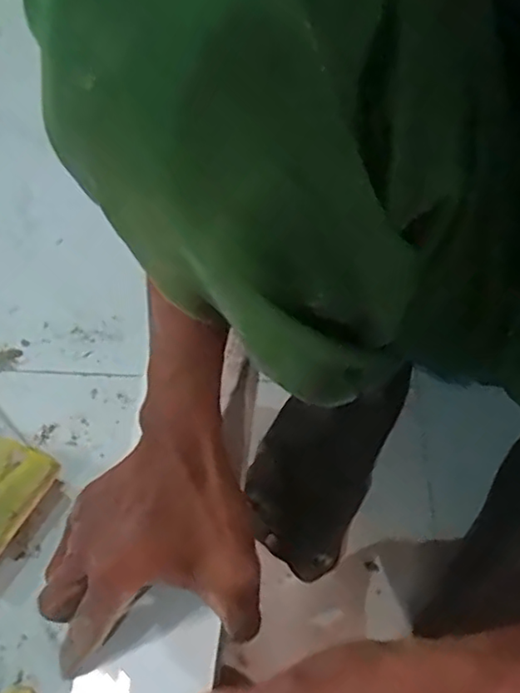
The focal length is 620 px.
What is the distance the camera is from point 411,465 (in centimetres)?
54.0

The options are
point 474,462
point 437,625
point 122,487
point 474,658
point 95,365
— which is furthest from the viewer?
point 95,365

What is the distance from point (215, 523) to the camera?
33.7 cm

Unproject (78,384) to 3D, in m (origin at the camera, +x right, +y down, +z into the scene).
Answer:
(-0.176, 0.039, 0.591)

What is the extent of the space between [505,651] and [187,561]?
166mm

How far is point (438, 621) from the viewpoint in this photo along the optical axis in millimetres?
474

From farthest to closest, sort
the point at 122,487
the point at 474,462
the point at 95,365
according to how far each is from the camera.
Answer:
the point at 95,365, the point at 474,462, the point at 122,487

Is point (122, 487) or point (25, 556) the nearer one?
point (122, 487)

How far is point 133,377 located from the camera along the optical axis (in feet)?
1.960

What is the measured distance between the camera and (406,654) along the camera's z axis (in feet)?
1.010

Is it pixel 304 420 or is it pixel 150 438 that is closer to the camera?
pixel 150 438

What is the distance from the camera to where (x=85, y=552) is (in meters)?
0.347

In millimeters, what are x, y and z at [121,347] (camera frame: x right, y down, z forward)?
(-140, 3, 619)

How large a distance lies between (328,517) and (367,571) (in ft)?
0.194

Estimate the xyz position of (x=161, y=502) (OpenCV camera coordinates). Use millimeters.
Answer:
(-56, 91, 347)

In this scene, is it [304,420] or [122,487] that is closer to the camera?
[122,487]

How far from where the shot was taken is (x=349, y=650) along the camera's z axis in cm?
31.4

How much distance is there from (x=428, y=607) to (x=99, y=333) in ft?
1.302

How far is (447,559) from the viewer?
1.650 feet

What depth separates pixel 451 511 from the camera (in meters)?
0.523

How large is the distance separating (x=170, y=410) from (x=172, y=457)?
0.091 ft

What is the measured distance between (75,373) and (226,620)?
0.331m

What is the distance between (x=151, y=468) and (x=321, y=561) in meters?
0.180
